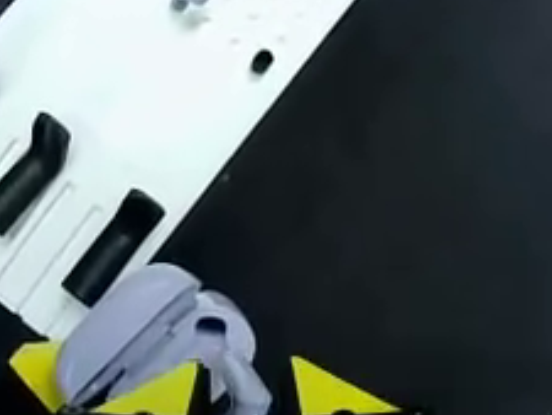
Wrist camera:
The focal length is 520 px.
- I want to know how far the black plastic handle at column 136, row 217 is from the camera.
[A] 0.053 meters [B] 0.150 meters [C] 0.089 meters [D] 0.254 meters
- [D] 0.254 meters
